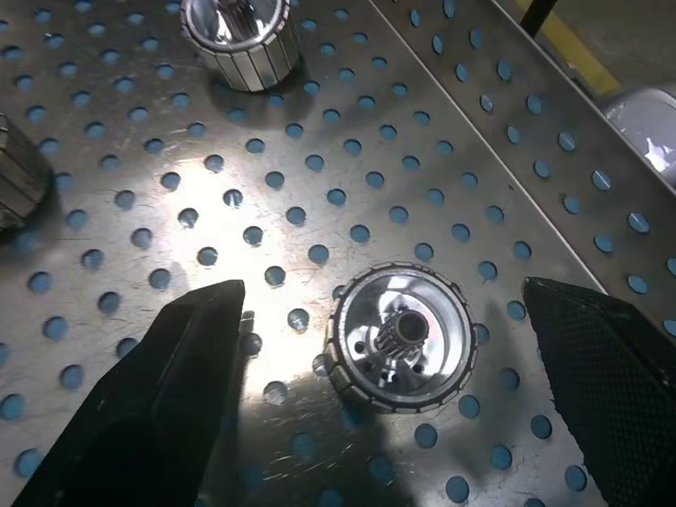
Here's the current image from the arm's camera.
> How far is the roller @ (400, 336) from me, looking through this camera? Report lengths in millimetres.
97 mm
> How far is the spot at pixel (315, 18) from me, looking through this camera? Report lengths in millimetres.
156 mm
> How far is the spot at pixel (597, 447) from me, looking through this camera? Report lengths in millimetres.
73 mm
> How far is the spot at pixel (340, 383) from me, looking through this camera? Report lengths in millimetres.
106 mm
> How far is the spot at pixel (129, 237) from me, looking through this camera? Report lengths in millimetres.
120 mm
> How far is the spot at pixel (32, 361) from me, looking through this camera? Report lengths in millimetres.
106 mm
